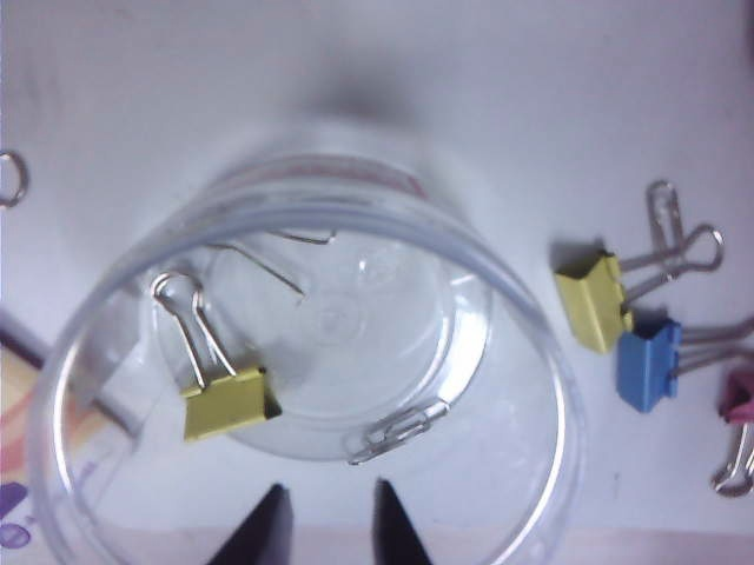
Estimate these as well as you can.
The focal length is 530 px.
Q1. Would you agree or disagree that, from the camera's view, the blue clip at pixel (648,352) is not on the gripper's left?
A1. Agree.

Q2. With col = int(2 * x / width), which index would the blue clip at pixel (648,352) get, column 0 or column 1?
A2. Column 1.

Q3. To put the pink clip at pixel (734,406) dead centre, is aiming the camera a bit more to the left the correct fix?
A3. No.

